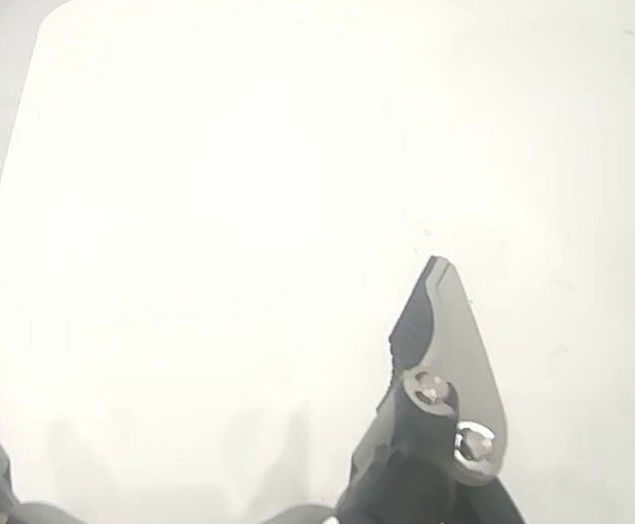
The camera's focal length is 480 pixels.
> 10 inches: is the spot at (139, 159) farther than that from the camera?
Yes
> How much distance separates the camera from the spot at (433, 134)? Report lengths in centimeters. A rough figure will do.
38 centimeters
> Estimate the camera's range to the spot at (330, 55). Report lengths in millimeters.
431 millimeters
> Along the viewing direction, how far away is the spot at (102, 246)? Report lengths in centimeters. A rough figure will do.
31 centimeters
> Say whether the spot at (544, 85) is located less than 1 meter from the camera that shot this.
Yes
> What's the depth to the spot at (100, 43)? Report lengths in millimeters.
430 millimeters
